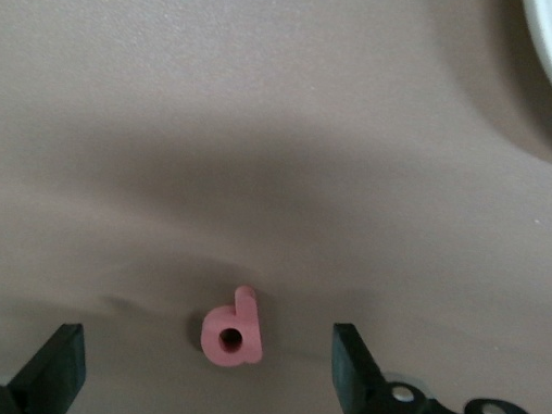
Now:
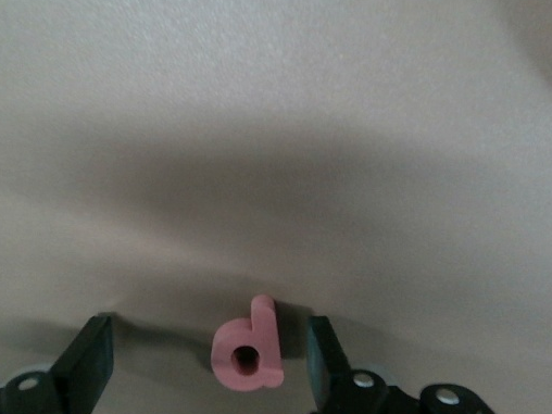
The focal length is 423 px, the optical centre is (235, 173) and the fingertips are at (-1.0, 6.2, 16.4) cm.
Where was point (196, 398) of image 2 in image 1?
[184, 370]
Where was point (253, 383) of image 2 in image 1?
[236, 359]
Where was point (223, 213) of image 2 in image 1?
[211, 206]
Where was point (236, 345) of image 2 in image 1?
[222, 327]
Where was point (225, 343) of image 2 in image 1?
[213, 326]
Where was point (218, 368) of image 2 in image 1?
[207, 347]
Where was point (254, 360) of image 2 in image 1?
[237, 340]
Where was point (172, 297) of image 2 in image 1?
[162, 280]
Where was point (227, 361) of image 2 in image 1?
[214, 341]
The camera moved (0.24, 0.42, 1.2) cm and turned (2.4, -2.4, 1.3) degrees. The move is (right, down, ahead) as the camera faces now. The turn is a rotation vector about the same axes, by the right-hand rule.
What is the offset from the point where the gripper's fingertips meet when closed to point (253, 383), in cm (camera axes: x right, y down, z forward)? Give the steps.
In image 1: (236, 359)
Lens distortion: small
Corrected for the turn = (236, 359) rotated by (-2.4, 2.4, -1.3) degrees = (258, 381)
Shift in x = 258 - 253 = 5 px, too small to triangulate
Estimated depth ≈ 14.9 cm
Right of the camera = (x - centre x) · depth / focal length = (253 - 235) · 14.9 / 423 = 0.6 cm
Down from the camera = (y - centre y) · depth / focal length = (383 - 173) · 14.9 / 423 = 7.4 cm
Offset = (right, down, depth) - fingertips = (0.6, 7.4, 14.9) - (-1.0, 6.2, 16.4) = (1.6, 1.2, -1.5) cm
Would closing now pinch that exact spot? maybe
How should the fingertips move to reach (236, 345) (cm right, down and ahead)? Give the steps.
In image 1: (222, 327)
Lens distortion: small
Corrected for the turn = (222, 327) rotated by (-2.4, 2.4, -1.3) degrees = (243, 347)
Shift in x = 243 - 236 = 7 px, too small to triangulate
Estimated depth ≈ 14.7 cm
Right of the camera = (x - centre x) · depth / focal length = (236 - 235) · 14.7 / 423 = 0.0 cm
Down from the camera = (y - centre y) · depth / focal length = (345 - 173) · 14.7 / 423 = 6.0 cm
Offset = (right, down, depth) - fingertips = (0.0, 6.0, 14.7) - (-1.0, 6.2, 16.4) = (1.0, -0.2, -1.7) cm
Would closing now pinch that exact spot? yes
